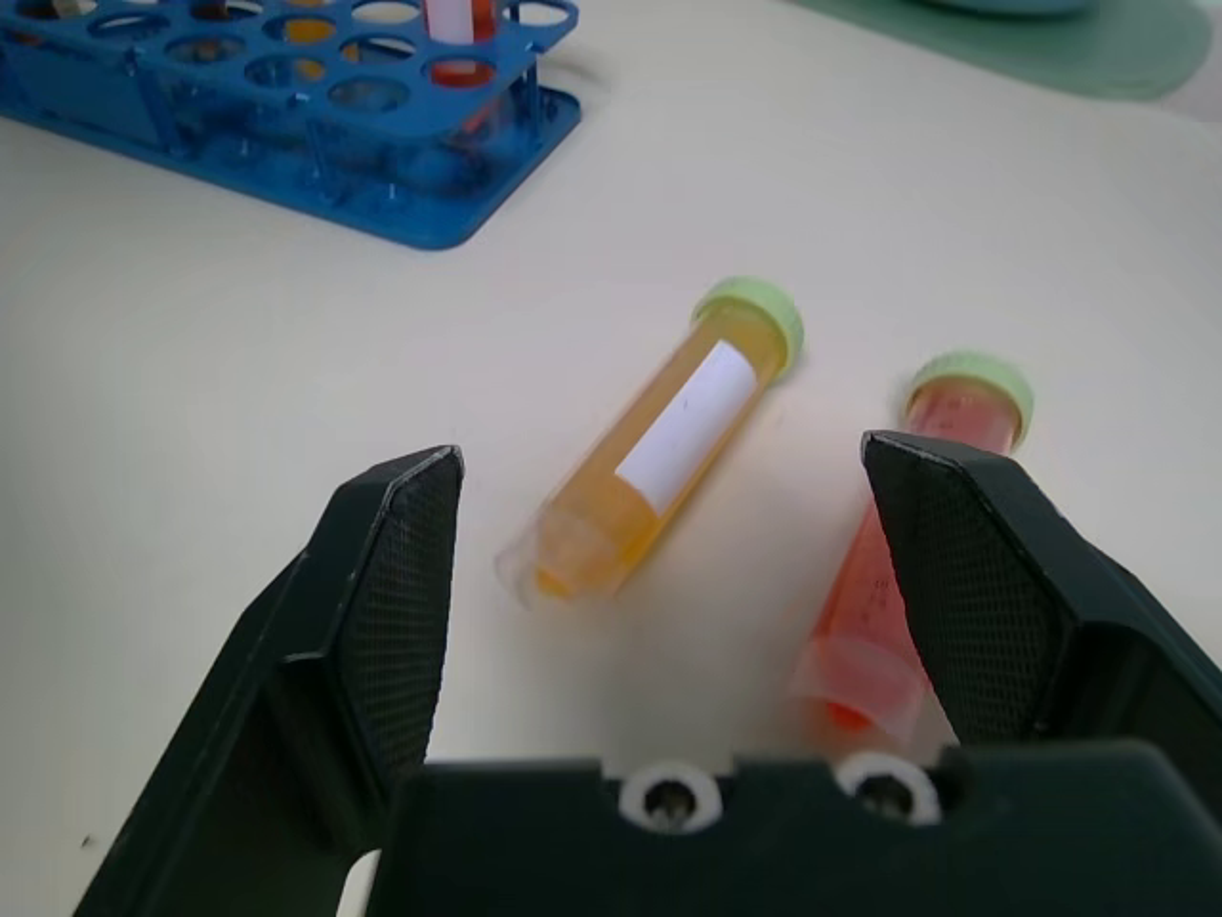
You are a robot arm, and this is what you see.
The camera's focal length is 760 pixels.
Is the breadth of the yellow test tube located at (x=600, y=524) smaller than 5.5 centimetres? True or false?

True.

